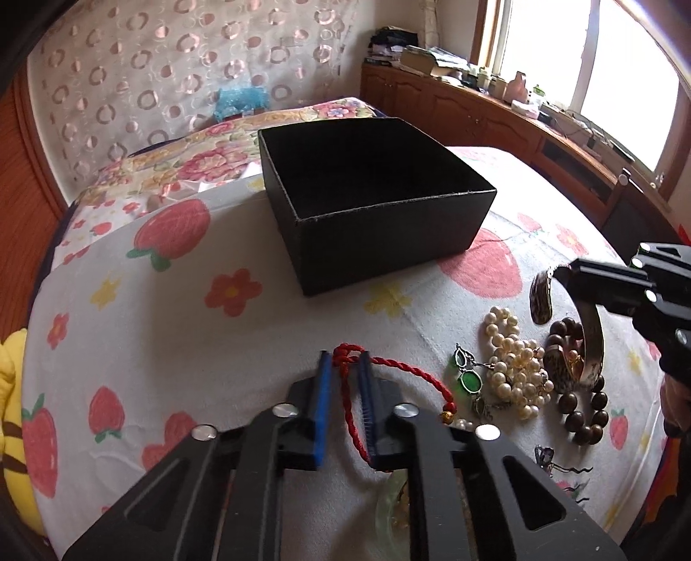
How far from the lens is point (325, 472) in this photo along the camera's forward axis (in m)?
0.099

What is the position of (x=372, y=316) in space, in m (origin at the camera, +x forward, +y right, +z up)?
(0.148, 0.016, -0.013)

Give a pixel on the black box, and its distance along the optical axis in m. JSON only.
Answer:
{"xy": [376, 194], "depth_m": 0.207}

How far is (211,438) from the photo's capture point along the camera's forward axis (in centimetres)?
6.2

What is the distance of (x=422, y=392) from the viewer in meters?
0.124

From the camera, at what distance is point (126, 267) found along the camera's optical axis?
6.21 inches

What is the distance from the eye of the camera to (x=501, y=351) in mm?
129

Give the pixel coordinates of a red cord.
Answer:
(406, 371)

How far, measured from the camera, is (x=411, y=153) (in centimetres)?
19.9

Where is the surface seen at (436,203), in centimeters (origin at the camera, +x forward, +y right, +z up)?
(12.7, 4.8, 4.7)

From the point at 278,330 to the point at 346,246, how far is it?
0.058 metres

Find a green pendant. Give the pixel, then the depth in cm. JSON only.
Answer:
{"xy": [469, 380], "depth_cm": 12.5}

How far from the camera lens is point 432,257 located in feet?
0.556

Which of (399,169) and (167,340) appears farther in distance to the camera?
(399,169)

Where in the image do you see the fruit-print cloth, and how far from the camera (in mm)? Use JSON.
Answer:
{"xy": [164, 311], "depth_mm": 140}

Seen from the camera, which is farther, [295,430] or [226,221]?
[226,221]

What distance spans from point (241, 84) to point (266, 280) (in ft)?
6.424

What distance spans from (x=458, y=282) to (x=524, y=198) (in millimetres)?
194

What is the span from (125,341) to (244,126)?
1177 mm

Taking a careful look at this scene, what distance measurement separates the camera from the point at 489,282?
16.9cm

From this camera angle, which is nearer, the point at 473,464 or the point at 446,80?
the point at 473,464
